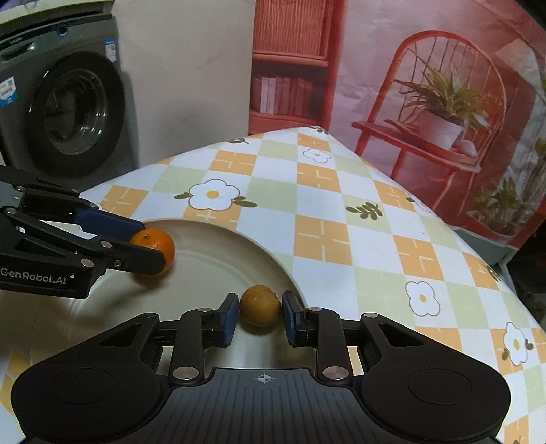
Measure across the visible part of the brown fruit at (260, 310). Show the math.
Real size ≈ 2.6 cm
Endpoints: (260, 284), (260, 328)
Size in pixels = 328 - 284 = 44 px
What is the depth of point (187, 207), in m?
0.25
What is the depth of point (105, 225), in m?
0.17
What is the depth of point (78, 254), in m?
0.11
